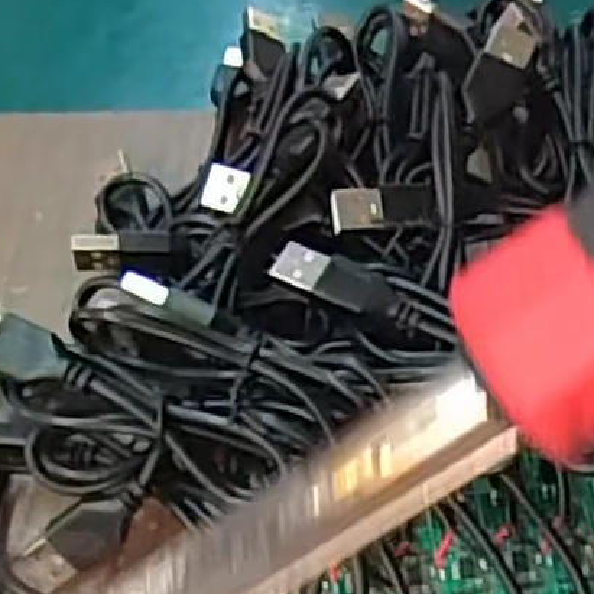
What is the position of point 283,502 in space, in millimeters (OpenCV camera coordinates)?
(-2, 33, 174)

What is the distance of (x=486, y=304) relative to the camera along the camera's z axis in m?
0.161

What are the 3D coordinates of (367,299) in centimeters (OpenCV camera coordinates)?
(1.8, 0.1, 27.4)

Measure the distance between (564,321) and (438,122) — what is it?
5.77 inches

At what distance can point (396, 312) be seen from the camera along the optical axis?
274 mm

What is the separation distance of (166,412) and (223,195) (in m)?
0.077

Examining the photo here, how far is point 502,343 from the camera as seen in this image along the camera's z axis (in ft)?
0.516

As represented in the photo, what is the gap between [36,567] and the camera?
27.2cm

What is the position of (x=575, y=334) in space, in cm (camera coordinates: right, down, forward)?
(4.0, 0.5, 15.3)

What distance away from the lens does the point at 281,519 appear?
0.174 meters

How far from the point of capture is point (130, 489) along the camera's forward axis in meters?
0.261

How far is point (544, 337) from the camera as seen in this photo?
0.507ft

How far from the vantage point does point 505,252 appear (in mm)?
164

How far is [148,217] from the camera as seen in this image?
0.333 m
